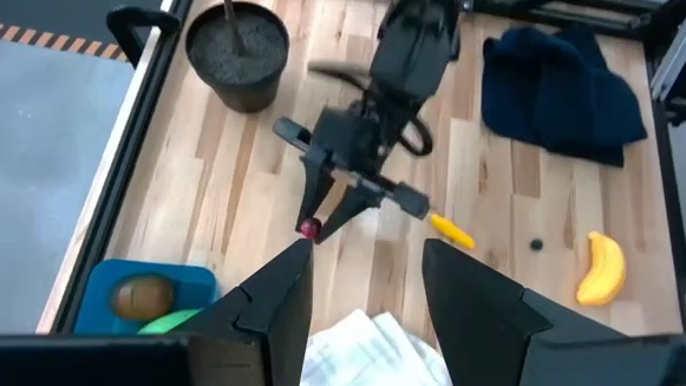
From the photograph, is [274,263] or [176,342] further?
[274,263]

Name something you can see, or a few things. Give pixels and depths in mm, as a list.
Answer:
- brown kiwi (143, 295): 398 mm
- fruit (308, 227): 400 mm

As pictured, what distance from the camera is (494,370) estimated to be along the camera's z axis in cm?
6.9

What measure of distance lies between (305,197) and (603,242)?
1.281 ft

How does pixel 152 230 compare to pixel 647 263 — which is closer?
pixel 152 230

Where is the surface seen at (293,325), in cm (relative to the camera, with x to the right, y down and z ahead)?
(-1.0, 2.6, 7.7)

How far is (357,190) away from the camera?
373 millimetres

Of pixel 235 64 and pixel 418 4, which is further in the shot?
pixel 235 64

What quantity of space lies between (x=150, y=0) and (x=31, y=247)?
1076mm

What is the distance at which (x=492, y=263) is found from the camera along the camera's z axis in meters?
0.49

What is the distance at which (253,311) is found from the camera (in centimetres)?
6.5

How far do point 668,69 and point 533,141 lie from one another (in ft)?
0.84

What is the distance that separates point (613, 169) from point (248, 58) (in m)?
0.53

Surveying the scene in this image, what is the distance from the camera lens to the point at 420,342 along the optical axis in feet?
1.43

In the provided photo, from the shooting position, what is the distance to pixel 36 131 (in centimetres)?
138.0

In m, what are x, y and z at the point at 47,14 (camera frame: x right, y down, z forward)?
(-1.205, -0.728, 1.531)

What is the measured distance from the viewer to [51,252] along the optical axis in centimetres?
125.5

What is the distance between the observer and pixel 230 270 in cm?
45.9
